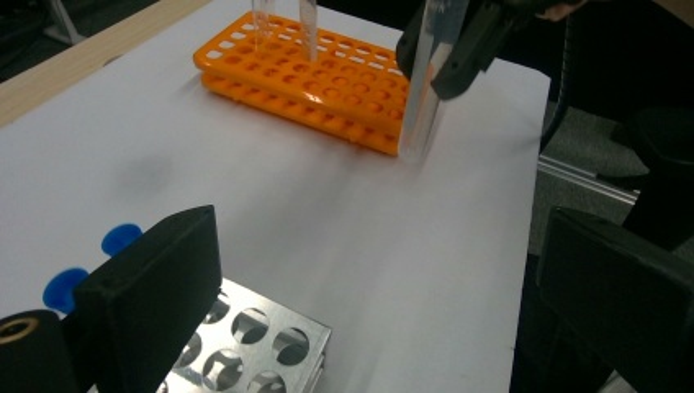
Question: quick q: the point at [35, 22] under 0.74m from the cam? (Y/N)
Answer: N.

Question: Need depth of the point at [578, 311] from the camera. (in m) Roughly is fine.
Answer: 0.08m.

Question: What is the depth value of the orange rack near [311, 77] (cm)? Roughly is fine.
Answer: 36cm.

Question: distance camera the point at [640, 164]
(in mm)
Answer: 1357mm.

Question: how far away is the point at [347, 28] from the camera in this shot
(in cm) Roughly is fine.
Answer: 51cm.

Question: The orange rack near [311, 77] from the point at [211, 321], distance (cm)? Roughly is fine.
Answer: 26cm.

